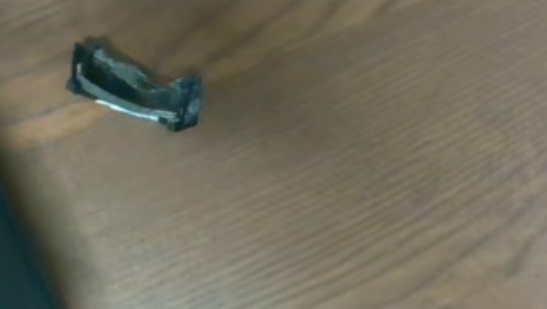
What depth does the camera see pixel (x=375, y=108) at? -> 35.2 centimetres.
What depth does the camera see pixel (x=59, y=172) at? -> 31.7 centimetres.
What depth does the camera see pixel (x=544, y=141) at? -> 36.2 centimetres.
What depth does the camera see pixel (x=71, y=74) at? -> 32.9 centimetres.
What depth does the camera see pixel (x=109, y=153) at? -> 32.3 centimetres.
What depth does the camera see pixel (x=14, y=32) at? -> 33.1 centimetres.
